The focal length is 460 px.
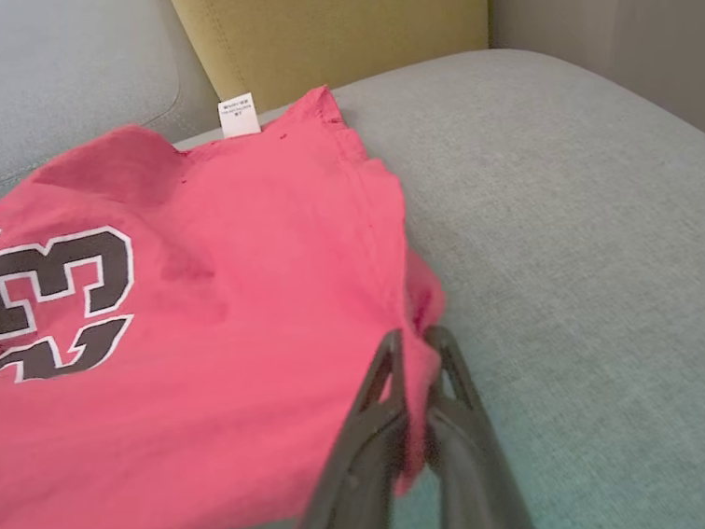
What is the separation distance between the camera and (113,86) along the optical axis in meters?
0.57

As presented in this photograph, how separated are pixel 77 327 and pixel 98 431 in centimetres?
7.5

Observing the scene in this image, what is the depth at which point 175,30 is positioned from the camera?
754 millimetres

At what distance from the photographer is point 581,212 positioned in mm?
227

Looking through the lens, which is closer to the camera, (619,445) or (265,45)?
(619,445)

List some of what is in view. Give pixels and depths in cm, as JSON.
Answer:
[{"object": "jersey", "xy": [95, 354], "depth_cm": 20.4}, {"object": "grey cushion", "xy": [654, 306], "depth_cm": 18.1}]

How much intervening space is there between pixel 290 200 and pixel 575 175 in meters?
0.16

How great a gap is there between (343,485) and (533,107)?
31.1cm

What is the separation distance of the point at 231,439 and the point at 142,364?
60mm

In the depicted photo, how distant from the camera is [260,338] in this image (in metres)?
0.18

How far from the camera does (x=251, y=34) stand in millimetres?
459

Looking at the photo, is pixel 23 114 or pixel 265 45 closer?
pixel 265 45

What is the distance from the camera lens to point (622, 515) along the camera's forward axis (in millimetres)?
133

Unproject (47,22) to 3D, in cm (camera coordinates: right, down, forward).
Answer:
(-46.0, -36.5, 77.6)

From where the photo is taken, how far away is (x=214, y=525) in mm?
131

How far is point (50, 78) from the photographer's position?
600 mm

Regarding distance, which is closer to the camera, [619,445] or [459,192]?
[619,445]

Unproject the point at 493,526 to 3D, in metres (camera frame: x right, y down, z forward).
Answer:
(0.018, 0.034, 0.055)
